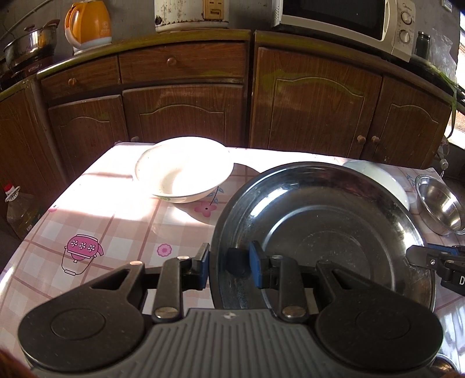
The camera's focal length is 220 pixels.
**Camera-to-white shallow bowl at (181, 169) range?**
0.356 m

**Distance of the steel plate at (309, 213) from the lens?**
0.192 m

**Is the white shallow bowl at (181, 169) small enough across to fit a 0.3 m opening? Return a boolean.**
true

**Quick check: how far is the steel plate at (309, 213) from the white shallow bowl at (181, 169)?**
0.234 m

